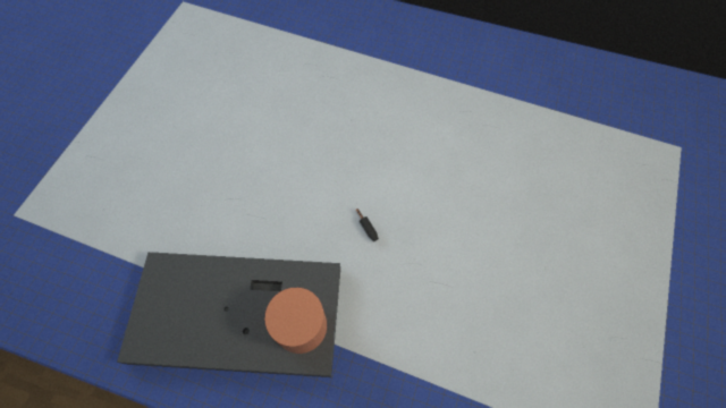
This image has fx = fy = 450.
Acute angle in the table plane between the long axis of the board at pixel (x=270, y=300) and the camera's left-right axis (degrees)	3
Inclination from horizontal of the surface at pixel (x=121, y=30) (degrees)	0
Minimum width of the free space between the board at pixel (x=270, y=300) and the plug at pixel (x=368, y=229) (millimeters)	43
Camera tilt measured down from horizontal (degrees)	64
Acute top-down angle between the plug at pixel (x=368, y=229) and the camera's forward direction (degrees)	30
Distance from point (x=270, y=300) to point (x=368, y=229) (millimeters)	122
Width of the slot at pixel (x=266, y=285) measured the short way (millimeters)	10
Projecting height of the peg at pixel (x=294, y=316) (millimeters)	45
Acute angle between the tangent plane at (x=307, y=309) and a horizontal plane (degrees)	0
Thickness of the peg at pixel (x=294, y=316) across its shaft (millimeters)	49
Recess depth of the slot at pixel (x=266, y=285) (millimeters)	11
